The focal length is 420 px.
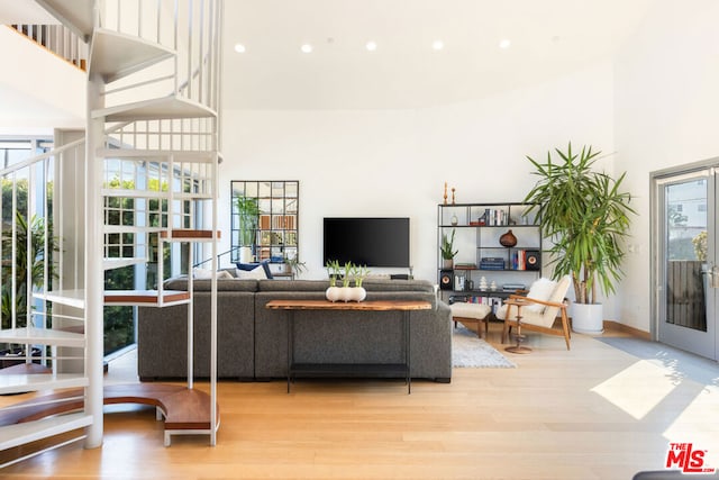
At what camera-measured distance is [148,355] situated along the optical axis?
140 inches

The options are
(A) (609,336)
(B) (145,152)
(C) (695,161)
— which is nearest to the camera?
(B) (145,152)

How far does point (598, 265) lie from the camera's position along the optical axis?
213 inches

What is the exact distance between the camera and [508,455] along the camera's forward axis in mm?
2336

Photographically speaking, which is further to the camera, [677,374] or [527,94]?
[527,94]

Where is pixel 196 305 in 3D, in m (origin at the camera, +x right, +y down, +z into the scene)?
(-1.38, 0.55, 3.55)

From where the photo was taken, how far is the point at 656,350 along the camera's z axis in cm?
471

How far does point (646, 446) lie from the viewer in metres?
2.44

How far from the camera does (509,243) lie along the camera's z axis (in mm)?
6266

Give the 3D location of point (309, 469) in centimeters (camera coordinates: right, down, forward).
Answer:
(-26, 120, 220)

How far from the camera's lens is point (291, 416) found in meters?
2.86

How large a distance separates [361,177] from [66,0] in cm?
484

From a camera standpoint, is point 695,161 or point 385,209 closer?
point 695,161

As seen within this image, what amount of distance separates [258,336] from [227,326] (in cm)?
28

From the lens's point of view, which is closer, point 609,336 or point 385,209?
point 609,336

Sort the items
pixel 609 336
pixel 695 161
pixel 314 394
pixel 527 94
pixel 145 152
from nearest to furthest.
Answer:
pixel 145 152 < pixel 314 394 < pixel 695 161 < pixel 609 336 < pixel 527 94

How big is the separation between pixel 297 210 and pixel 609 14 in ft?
16.4

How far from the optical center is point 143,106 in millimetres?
2408

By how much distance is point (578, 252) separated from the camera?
534 centimetres

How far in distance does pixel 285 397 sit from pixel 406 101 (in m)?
5.00

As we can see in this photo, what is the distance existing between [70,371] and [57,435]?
1.30 meters

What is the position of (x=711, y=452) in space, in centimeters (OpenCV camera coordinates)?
(199, 120, 238)

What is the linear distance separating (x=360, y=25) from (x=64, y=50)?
328 cm
